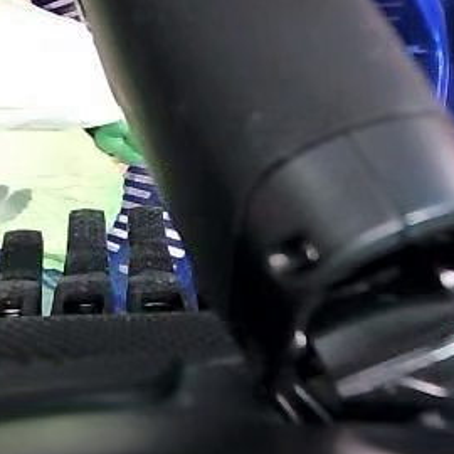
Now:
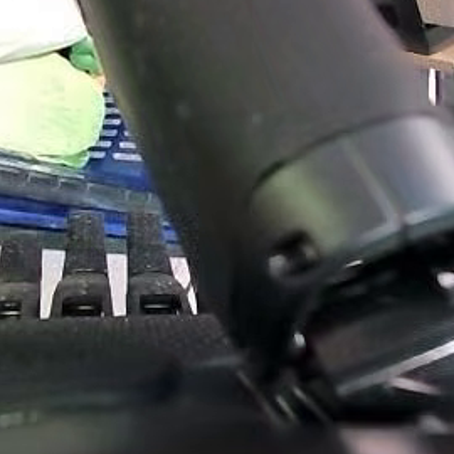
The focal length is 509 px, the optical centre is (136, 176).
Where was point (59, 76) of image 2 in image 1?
[77, 156]
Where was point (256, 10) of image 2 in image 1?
on the gripper
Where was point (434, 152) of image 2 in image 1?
on the gripper
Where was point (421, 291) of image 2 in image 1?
on the gripper
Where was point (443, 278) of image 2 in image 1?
on the gripper
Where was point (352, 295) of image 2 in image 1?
on the gripper
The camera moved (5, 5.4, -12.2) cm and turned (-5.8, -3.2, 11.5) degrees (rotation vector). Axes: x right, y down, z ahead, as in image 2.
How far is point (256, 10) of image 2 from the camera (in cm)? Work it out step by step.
Match in image 1: it moves with the camera, so can't triangulate
Depth ≈ 6.5 cm
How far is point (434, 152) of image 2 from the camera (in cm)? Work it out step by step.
Match in image 1: it moves with the camera, so can't triangulate
Depth ≈ 5.7 cm
